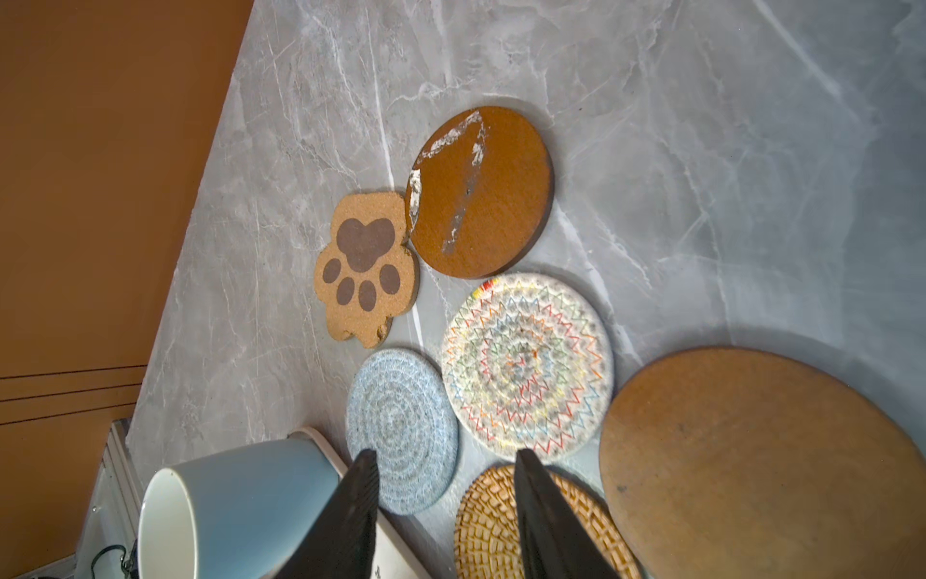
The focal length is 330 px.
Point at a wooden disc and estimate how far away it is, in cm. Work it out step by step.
Location: (480, 182)
Edges: (478, 107), (478, 277)
Size in pixels = 277 - 107 = 170 px
Physical size: about 10.8 cm
Distance from the camera = focal length * physical size / size in pixels = 330 * 10.8 / 170 = 21.0 cm
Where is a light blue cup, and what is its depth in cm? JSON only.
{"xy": [233, 507], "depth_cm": 19.4}
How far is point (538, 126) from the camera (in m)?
0.209
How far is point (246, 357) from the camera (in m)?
0.363
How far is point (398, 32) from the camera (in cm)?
28.4
